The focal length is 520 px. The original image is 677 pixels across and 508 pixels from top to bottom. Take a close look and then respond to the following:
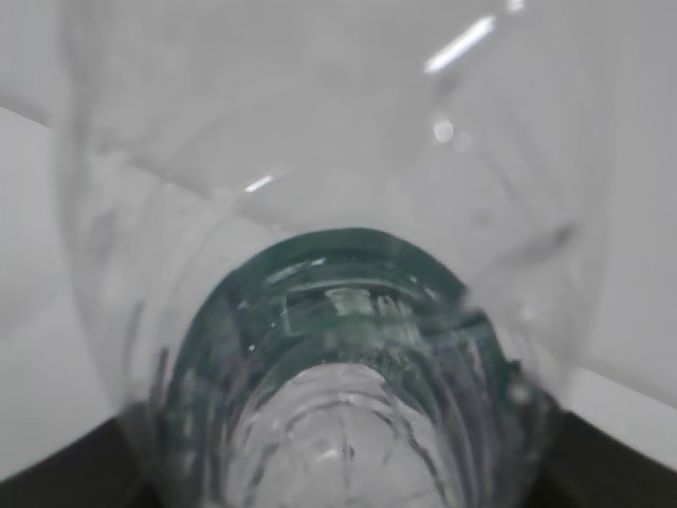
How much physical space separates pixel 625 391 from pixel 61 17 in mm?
584

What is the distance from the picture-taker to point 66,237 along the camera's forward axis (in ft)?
1.340

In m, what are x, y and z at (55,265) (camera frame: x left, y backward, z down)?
(0.208, -0.382, 0.022)

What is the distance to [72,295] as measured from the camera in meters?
0.364

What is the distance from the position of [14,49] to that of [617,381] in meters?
0.628

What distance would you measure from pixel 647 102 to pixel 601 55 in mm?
46

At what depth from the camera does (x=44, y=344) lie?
1.072 ft

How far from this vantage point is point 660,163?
0.382 metres

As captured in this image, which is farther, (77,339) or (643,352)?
(643,352)

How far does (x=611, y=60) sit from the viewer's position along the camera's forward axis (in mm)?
362

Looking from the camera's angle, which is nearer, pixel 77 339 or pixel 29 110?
pixel 77 339

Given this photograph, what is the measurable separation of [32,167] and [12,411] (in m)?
0.258

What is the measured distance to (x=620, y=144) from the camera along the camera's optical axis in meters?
0.386

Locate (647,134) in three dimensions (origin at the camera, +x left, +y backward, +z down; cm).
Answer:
(-22.0, -37.5, -7.2)

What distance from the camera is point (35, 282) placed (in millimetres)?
364

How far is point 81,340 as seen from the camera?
0.336 meters
